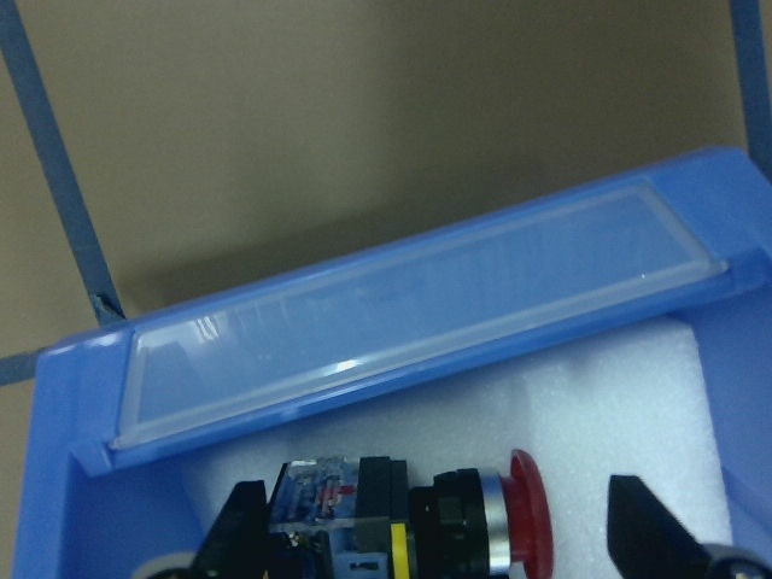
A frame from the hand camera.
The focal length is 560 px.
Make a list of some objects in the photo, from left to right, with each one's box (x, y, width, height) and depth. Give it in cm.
blue plastic bin: [13, 150, 759, 429]; 14.1 cm
white foam sheet: [186, 318, 545, 261]; 18.2 cm

